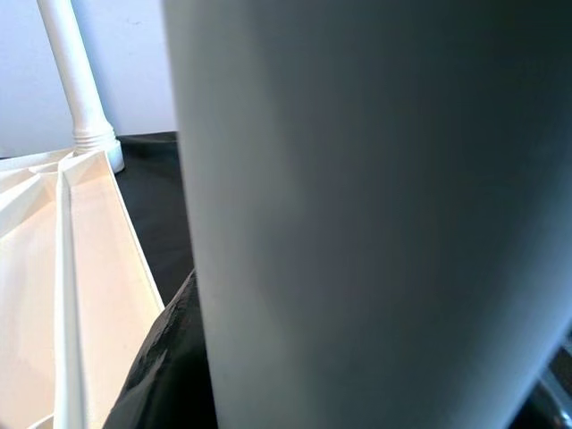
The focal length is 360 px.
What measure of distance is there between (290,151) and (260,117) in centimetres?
2.0

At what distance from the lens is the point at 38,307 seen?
0.730ft

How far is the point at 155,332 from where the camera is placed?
6.9 cm

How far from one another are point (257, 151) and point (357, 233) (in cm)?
3.7

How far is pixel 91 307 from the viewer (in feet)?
0.73

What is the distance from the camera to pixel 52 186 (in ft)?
1.21

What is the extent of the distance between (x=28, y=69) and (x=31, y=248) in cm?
34.2

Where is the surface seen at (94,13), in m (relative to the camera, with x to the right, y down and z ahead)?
(-0.262, -0.268, 0.491)

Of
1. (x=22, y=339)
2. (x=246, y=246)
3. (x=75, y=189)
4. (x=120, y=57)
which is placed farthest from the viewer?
(x=120, y=57)

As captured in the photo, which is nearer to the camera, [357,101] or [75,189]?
[357,101]

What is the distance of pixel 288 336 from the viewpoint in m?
0.06

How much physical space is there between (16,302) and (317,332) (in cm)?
25.2

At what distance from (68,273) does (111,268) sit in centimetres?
2.7

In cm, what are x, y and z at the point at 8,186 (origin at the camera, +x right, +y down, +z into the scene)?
(-28.1, -2.4, 36.4)

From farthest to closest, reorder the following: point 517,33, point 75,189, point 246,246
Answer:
point 75,189 > point 246,246 > point 517,33

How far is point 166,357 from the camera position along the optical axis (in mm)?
62

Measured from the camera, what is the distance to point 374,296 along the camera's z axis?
0.05 metres

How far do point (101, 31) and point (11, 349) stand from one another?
0.46m

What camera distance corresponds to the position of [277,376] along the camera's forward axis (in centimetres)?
6.0

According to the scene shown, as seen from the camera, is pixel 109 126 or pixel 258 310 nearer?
pixel 258 310

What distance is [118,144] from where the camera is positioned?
419 mm

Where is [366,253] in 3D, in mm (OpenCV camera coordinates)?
(10, 6, 46)

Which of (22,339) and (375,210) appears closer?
(375,210)
